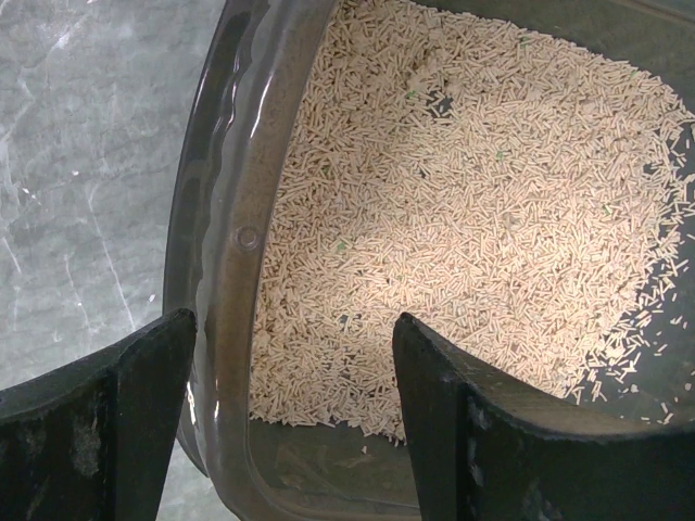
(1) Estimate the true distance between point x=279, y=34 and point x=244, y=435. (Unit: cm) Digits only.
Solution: 12.2
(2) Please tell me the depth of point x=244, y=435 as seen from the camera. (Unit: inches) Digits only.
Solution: 5.8
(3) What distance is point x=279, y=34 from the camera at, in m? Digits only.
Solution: 0.128
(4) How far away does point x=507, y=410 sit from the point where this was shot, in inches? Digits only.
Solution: 2.9
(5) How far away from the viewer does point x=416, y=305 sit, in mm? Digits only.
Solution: 267
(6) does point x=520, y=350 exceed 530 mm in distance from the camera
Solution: no
